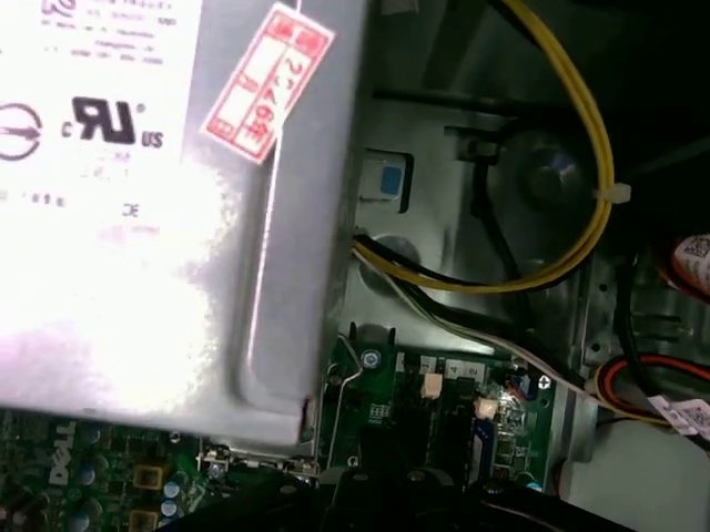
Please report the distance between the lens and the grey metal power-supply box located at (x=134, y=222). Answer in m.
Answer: 0.043 m
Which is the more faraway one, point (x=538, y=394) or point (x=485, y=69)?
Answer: point (x=538, y=394)
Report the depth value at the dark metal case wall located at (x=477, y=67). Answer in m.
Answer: 0.157 m
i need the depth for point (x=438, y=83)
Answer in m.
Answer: 0.177 m
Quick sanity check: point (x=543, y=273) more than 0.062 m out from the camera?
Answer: yes
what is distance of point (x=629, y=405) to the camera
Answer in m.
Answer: 0.162 m
